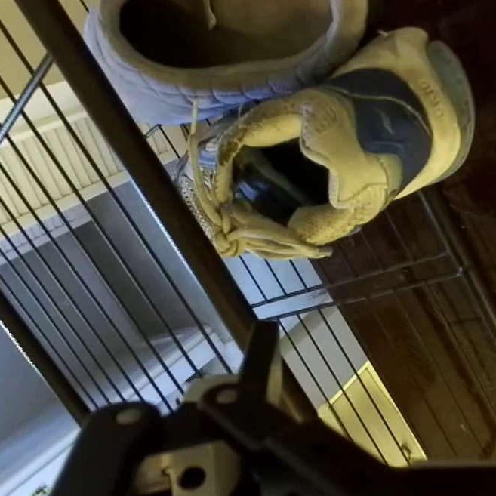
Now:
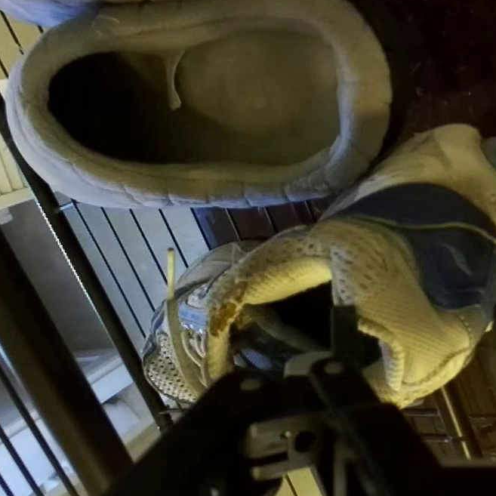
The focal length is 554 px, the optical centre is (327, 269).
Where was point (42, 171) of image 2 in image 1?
[119, 88]
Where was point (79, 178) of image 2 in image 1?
[147, 86]
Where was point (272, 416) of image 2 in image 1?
on the gripper
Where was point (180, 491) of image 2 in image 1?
on the gripper
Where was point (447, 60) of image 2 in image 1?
out of view
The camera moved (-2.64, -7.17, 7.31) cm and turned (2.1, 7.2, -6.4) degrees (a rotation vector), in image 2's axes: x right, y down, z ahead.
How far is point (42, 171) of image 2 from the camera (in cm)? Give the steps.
Same point in image 1: (119, 88)
Lens distortion: small
Corrected for the turn = (119, 88) rotated by (-2.1, -7.2, 6.4) degrees = (60, 74)
Disparity in y = 74 − 171 = -97 px
Pixels from centre = 74 − 269 = -195 px
Depth = (focal length × move down − pixels from centre × move ahead) ÷ disparity = (554 × (-7.17) − (-195) × 7.31) ÷ (-97) = (-3972.18 − (-1425.45)) ÷ (-97) = -2546.73 ÷ (-97) = 26.3 cm
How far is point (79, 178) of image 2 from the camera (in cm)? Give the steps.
Same point in image 1: (147, 86)
Lens distortion: small
Corrected for the turn = (147, 86) rotated by (-2.1, -7.2, 6.4) degrees = (91, 77)
Disparity in y = 77 − 178 = -101 px
Pixels from centre = 77 − 269 = -192 px
Depth = (focal length × move down − pixels from centre × move ahead) ÷ disparity = (554 × (-7.17) − (-192) × 7.31) ÷ (-101) = (-3972.18 − (-1403.52)) ÷ (-101) = -2568.66 ÷ (-101) = 25.4 cm
